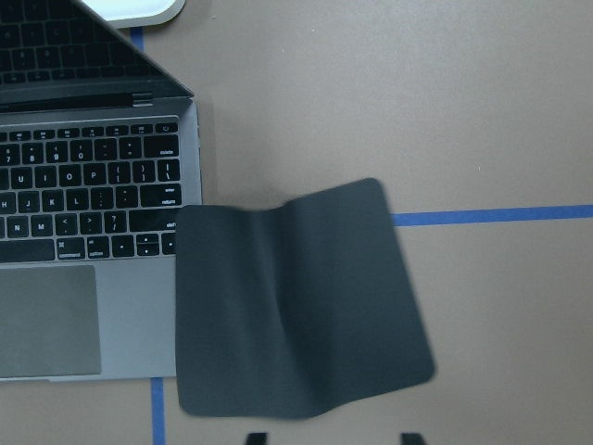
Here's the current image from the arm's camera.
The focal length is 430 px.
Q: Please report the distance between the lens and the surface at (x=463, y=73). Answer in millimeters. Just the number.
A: 328
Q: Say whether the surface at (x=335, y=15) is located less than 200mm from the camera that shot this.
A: No.
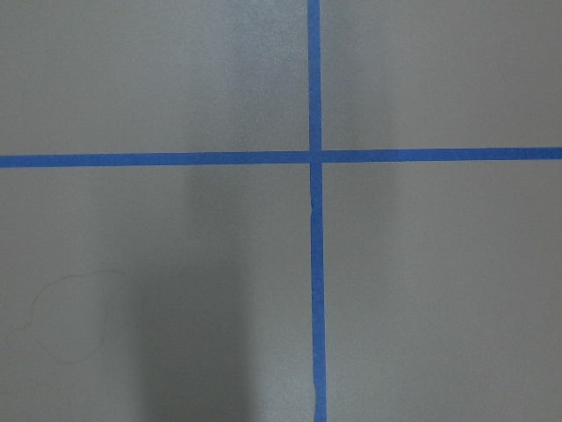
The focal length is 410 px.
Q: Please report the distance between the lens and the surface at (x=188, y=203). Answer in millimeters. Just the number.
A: 326
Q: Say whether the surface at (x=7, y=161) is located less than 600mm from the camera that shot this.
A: Yes.
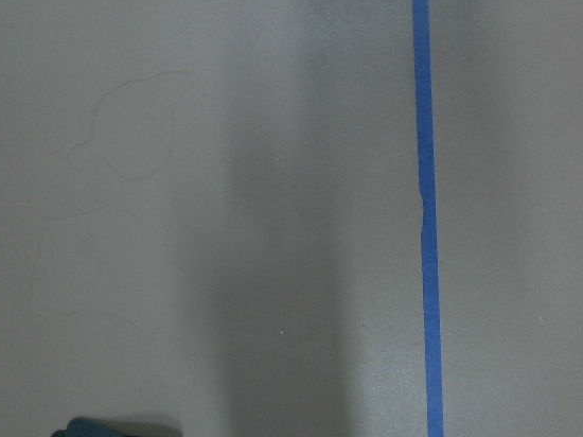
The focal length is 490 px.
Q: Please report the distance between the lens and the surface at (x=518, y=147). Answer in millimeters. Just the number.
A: 303
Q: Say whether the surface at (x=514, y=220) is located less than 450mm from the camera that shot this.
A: Yes.
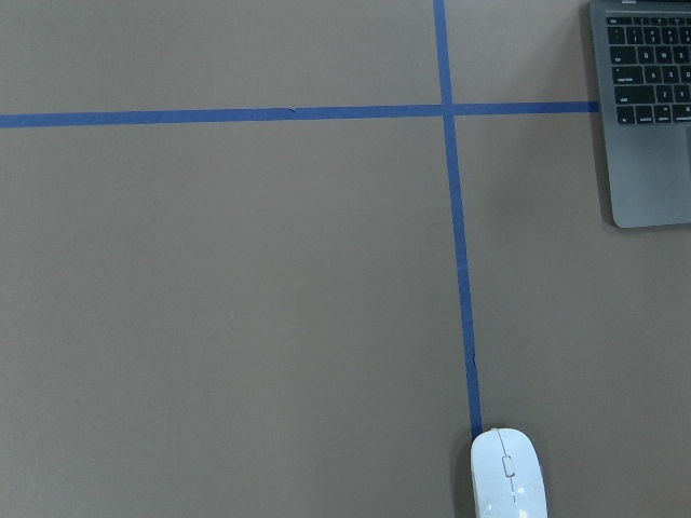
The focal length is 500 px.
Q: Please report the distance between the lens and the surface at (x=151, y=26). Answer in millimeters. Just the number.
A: 396
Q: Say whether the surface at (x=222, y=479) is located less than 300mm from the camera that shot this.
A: No.
